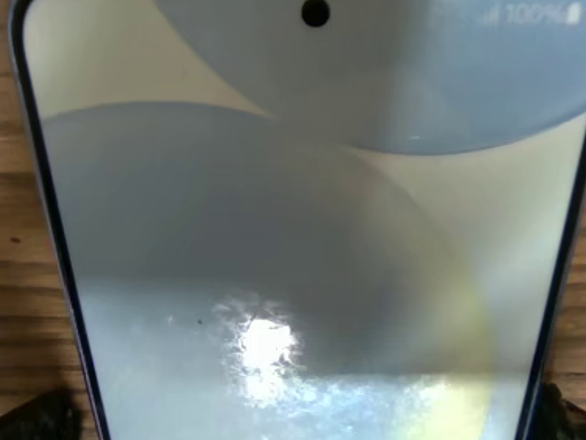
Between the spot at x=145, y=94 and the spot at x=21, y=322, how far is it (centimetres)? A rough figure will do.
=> 5 centimetres.
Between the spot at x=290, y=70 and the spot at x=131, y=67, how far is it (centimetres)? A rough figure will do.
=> 2 centimetres.
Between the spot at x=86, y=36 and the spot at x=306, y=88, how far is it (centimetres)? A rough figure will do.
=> 3 centimetres.
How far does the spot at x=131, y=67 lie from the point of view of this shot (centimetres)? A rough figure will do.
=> 7 centimetres.
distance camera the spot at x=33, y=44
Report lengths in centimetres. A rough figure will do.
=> 7 centimetres.
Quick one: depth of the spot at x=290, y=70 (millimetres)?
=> 67 millimetres.
